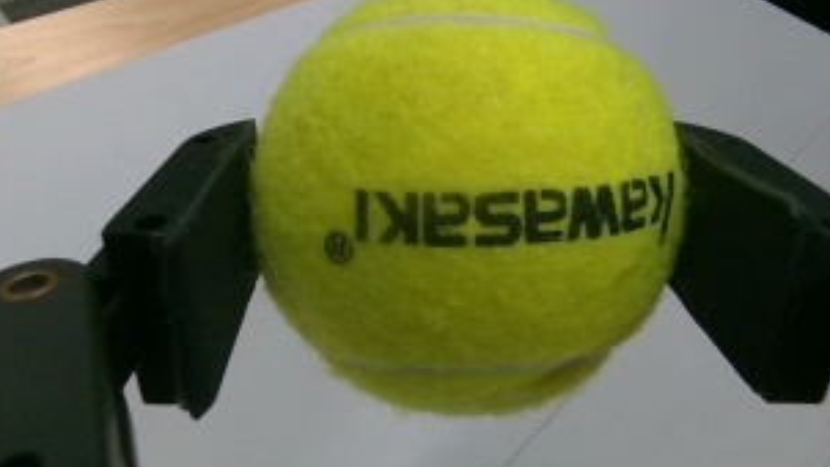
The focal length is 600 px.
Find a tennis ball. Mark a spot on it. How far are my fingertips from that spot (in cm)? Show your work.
Where the fingertips would meet: pixel (446, 188), depth ≈ 10.8 cm
Tennis ball: pixel (465, 177), depth ≈ 6.2 cm
Ahead = object depth - fingertip depth = 6.2 - 10.8 = -4.6 cm
Right of the fingertips ≈ 0.0 cm
Down from the fingertips ≈ 0.1 cm
Straight-line distance = sqrt(ahead^2 + right^2 + down^2) = sqrt((-4.6)^2 + 0.0^2 + 0.1^2) = 4.6 cm
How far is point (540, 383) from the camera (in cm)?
7.5
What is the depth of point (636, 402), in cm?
25.6
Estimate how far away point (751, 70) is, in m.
0.441
